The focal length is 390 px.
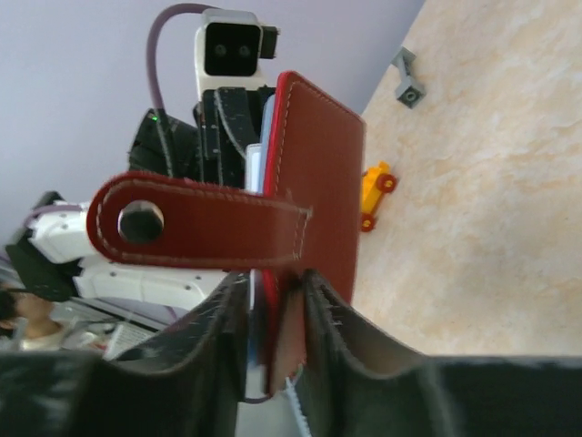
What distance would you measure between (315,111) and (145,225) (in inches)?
3.40

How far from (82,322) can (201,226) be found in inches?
33.06

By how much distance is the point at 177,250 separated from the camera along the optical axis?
0.097 m

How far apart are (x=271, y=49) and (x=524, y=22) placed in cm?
35.7

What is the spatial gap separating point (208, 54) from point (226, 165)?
85 mm

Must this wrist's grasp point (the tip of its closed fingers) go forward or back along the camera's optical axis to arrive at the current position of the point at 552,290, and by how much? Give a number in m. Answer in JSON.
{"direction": "forward", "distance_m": 0.155}

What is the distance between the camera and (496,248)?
36.8 centimetres

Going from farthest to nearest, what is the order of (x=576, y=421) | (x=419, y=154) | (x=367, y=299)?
(x=419, y=154) → (x=367, y=299) → (x=576, y=421)

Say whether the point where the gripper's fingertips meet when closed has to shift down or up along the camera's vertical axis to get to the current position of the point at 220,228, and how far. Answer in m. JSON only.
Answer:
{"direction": "up", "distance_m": 0.019}

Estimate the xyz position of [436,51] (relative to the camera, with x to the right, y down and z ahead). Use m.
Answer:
(0.233, -0.268, 0.632)

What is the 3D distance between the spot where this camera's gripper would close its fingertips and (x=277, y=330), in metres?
0.022

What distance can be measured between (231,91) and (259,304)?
0.640ft

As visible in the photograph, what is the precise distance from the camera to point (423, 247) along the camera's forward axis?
1.502ft

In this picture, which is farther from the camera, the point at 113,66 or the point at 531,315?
the point at 113,66

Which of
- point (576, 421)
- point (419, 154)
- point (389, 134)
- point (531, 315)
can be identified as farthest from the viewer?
point (389, 134)

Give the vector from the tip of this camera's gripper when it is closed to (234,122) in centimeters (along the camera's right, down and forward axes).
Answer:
(-3.3, -8.7, 11.9)

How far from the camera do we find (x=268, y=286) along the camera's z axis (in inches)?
5.15

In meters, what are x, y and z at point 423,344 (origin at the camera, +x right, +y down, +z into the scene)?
(0.132, 0.126, 0.393)

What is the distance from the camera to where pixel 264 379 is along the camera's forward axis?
13.0 centimetres

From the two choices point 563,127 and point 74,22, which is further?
point 74,22

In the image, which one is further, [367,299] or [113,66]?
[113,66]

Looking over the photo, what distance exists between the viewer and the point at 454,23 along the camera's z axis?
62.2 cm

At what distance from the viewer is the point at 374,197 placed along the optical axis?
0.571 meters

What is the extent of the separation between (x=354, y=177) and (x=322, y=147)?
3.1 centimetres

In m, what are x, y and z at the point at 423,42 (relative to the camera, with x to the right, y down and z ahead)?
(0.230, -0.306, 0.686)

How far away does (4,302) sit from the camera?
755 millimetres

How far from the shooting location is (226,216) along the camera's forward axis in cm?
10.6
